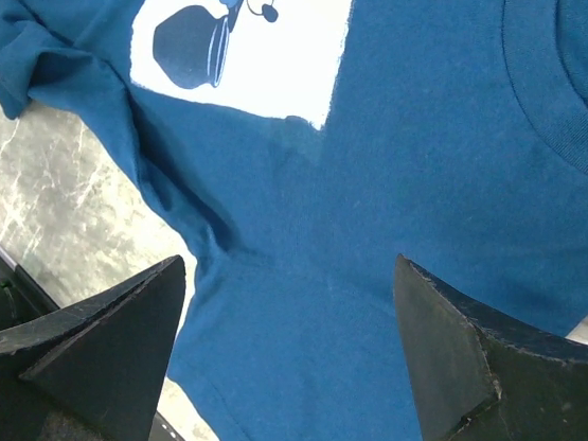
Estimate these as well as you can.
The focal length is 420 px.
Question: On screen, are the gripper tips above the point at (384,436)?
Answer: Yes.

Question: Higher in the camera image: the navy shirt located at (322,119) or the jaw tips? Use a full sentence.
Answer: In the camera image, the navy shirt located at (322,119) appears higher than the jaw tips.

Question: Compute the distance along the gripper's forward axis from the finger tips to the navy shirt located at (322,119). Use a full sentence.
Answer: The navy shirt lies ahead of the gripper tips, along the gripper axis, by 4.8 inches.

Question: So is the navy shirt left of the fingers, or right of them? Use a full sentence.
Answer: To grasp the navy shirt, the jaws have to slide right.

